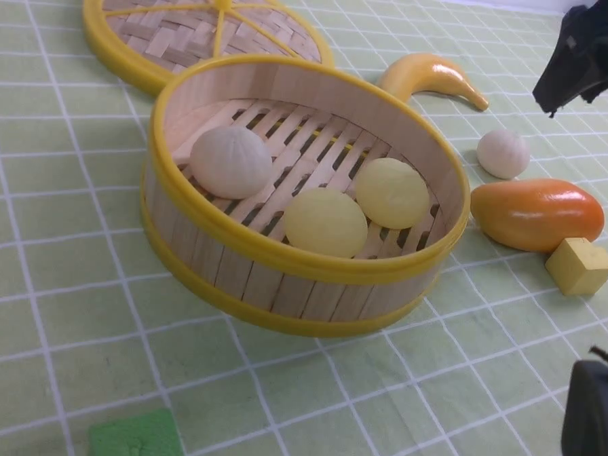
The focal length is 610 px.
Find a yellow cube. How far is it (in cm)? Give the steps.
Location: (581, 265)
Endpoints: (557, 249), (601, 286)
Span in pixels = sqrt((601 - 557)^2 + (286 - 249)^2) = 57 px
Real span ≈ 4.8 cm
Distance from the camera = focal length * real span / span in pixels = 610 * 4.8 / 57 = 51.4 cm
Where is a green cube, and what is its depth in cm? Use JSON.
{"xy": [135, 448], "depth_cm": 26.7}
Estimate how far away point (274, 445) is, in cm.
32.7
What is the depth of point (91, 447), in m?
0.26
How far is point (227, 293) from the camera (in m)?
0.37
